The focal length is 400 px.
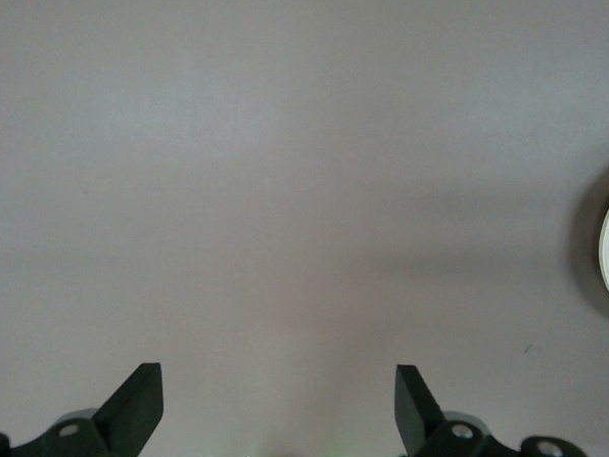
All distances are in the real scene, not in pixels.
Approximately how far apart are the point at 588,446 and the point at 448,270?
40.3 cm

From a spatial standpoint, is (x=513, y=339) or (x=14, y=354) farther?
(x=14, y=354)

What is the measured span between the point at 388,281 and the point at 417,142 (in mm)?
216

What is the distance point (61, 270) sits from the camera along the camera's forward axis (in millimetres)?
648

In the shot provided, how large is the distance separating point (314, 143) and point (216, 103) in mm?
155

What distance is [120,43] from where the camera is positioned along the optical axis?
57.6 centimetres

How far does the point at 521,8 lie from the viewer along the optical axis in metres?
0.541

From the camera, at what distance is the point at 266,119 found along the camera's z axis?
58.4cm

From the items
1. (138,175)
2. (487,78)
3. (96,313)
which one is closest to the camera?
(487,78)

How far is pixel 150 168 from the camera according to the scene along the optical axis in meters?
0.608

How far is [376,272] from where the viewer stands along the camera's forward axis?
2.036 feet

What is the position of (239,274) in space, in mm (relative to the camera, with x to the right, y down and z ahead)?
(-104, 74, 633)

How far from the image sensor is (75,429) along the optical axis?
10.3 centimetres

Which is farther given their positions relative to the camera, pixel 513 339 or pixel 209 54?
pixel 513 339

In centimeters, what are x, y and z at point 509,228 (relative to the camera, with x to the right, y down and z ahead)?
(31.1, 0.0, 59.8)

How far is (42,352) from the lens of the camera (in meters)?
0.678

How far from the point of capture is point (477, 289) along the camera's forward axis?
61.9 centimetres

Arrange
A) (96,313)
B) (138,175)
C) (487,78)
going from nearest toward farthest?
(487,78)
(138,175)
(96,313)

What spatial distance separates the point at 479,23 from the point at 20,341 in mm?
886

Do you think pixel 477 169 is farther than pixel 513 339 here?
No

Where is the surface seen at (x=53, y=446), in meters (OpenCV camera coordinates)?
(-0.063, 0.055, 0.097)

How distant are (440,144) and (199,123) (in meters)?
0.356

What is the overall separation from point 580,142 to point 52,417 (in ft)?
3.227
